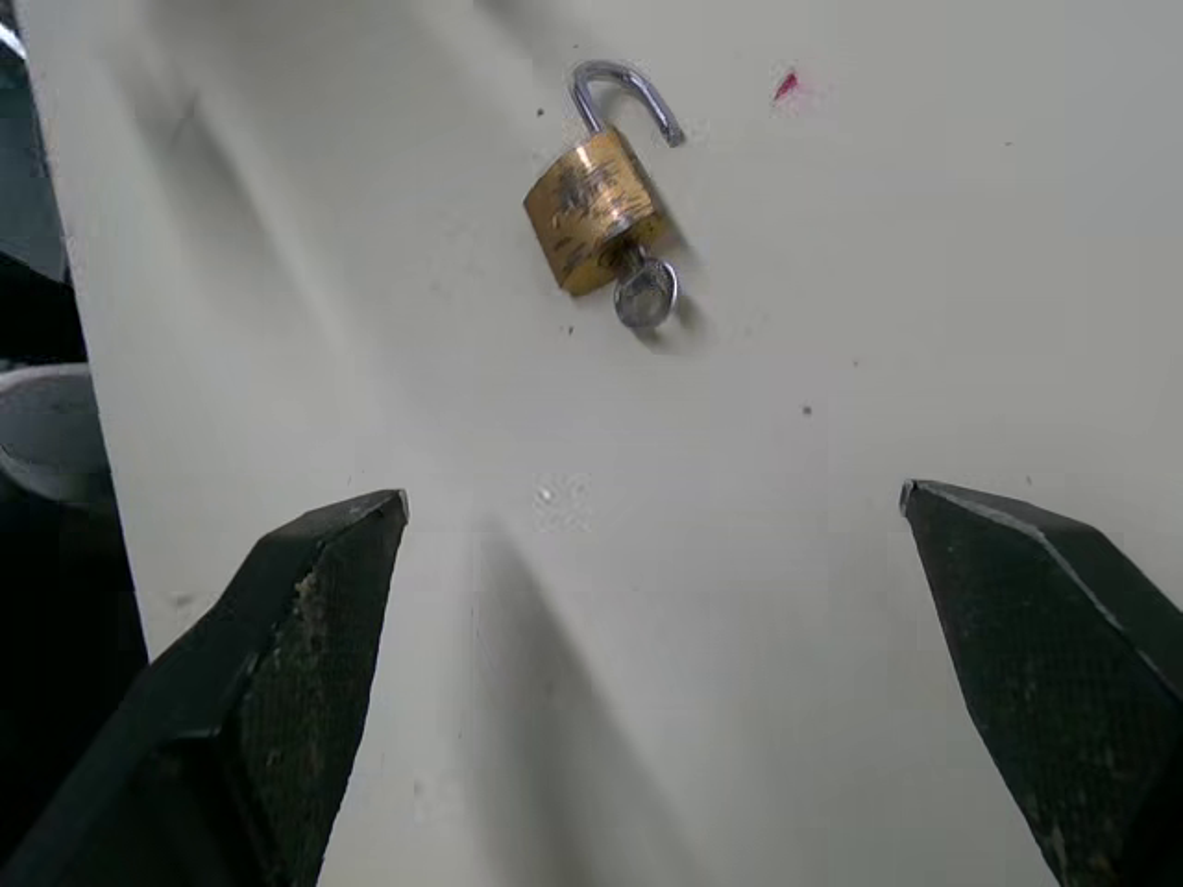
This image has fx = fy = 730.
Prompt: Please work out how wide the key is. [metres] Tell me briefly.
Response: 0.012 metres wide.

Prompt: For this image, determine the depth of the key. [metres] Tell me briefly.
Response: Approximately 0.136 metres.

